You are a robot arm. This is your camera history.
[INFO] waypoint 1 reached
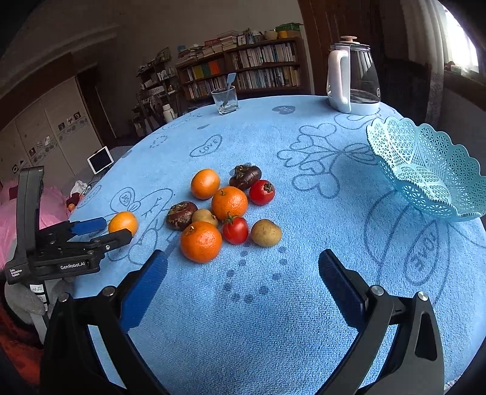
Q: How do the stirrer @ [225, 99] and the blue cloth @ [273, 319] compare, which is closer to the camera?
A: the blue cloth
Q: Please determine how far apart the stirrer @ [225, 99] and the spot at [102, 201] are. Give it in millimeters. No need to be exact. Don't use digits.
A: four hundred twenty-six millimetres
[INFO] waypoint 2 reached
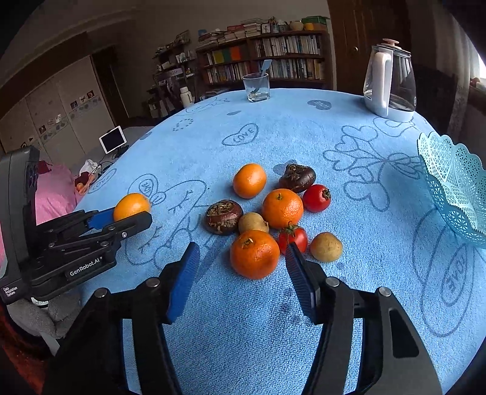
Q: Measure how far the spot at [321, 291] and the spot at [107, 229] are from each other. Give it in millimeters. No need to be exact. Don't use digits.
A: one hundred fifty-eight millimetres
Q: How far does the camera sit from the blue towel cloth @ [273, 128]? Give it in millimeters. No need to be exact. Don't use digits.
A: three hundred twenty-seven millimetres
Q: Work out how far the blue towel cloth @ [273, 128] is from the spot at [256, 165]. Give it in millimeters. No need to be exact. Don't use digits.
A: one hundred fifty-nine millimetres
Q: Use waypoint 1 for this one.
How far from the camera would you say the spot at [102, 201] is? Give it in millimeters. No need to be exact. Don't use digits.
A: three hundred four millimetres
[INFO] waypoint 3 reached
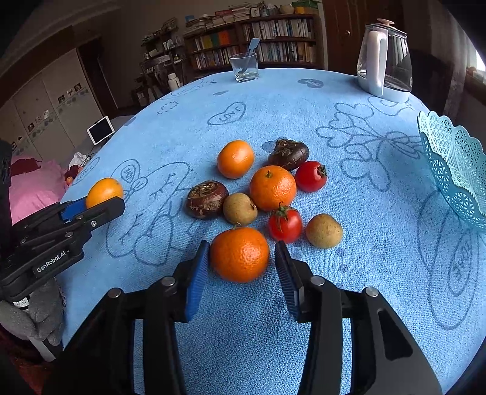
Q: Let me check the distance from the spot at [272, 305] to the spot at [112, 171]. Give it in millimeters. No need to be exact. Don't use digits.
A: three hundred two millimetres
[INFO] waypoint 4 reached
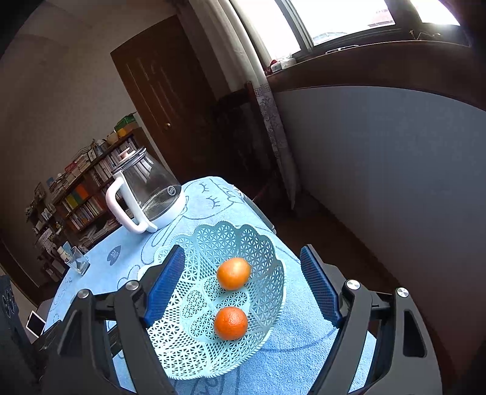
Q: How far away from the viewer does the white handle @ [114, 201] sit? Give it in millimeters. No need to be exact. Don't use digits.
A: three hundred thirty millimetres
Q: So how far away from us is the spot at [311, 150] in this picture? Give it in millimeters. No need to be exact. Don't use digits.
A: eight hundred ninety-seven millimetres
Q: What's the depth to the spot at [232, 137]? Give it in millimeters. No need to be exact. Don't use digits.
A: one thousand four hundred one millimetres
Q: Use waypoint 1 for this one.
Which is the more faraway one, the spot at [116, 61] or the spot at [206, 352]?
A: the spot at [116, 61]
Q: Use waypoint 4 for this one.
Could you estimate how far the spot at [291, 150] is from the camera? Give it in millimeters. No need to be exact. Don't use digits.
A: one thousand one hundred twenty-eight millimetres
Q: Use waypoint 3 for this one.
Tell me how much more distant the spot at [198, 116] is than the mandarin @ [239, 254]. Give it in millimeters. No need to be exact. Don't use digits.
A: two hundred nine millimetres
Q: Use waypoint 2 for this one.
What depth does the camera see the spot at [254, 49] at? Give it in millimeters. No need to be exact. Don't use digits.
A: one thousand five hundred thirty-four millimetres
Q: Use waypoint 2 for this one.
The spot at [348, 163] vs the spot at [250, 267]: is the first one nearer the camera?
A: no
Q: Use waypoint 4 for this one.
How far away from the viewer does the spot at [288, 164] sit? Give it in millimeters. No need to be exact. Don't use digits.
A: one thousand one hundred forty-nine millimetres
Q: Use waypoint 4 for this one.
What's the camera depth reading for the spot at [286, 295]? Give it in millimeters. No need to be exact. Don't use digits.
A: one hundred eighty-nine millimetres
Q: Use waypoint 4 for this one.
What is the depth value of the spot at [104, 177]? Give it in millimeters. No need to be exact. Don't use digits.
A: one thousand six hundred forty-nine millimetres
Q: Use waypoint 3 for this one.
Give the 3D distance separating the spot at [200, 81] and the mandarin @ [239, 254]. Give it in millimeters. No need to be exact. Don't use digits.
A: five hundred sixty-nine millimetres
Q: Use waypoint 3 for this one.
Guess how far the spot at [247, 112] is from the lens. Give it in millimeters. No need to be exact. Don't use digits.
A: two hundred ninety millimetres
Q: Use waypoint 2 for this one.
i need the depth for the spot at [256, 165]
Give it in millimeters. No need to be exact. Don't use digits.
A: two hundred six millimetres
